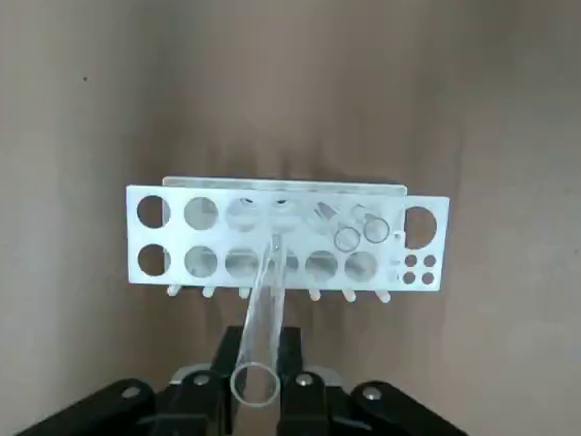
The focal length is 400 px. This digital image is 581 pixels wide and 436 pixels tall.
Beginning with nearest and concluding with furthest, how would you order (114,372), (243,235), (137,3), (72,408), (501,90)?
(72,408)
(243,235)
(137,3)
(501,90)
(114,372)

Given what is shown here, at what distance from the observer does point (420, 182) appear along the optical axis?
0.372m

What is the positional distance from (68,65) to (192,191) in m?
0.186

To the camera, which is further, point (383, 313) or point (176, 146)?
point (383, 313)

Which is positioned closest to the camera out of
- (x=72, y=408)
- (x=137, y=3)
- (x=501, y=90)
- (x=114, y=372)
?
(x=72, y=408)

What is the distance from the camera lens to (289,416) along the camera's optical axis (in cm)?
8.5

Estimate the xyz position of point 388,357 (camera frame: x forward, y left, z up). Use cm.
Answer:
(40.1, -9.9, -14.0)

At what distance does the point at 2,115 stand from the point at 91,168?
88 millimetres

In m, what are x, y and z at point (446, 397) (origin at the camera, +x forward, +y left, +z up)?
(0.411, -0.161, -0.185)

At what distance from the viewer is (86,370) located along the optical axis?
39.1cm

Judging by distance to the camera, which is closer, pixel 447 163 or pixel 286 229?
pixel 286 229

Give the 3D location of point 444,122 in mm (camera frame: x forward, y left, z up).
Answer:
(363, -140, 87)

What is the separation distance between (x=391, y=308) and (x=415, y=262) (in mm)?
119

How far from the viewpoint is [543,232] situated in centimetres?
38.5

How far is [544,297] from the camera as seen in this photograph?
39.6cm

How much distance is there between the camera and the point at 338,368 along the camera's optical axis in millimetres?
401

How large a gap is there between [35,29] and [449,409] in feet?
1.747

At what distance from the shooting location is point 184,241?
275 mm

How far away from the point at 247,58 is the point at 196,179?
11.6 cm

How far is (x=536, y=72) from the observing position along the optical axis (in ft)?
1.176

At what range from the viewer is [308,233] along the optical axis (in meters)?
0.277

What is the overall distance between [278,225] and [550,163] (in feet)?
0.904

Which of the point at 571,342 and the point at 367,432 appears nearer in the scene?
the point at 367,432
